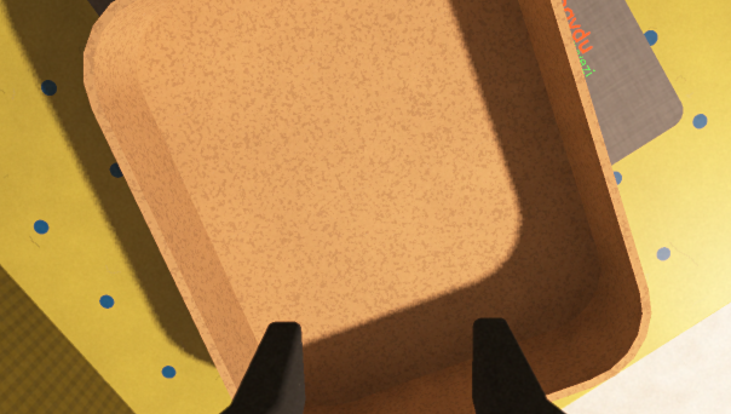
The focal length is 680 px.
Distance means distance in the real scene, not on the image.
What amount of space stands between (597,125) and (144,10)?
0.728ft

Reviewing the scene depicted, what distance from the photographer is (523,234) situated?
0.390 meters

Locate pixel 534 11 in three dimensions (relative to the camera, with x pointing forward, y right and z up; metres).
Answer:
(0.332, 0.084, 0.097)

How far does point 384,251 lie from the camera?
15.43 inches

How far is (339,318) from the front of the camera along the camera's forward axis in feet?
1.321

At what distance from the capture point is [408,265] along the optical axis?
0.394 meters

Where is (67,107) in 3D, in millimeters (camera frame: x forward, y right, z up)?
(373, -163, 55)

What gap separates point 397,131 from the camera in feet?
1.227

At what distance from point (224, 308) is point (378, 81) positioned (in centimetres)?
14.8

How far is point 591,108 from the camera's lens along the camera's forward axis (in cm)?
31.1

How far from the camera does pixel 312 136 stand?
14.73 inches

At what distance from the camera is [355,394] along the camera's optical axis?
41.5 cm

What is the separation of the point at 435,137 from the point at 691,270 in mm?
175

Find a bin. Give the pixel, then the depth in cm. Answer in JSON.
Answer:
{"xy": [375, 164], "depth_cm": 37.9}
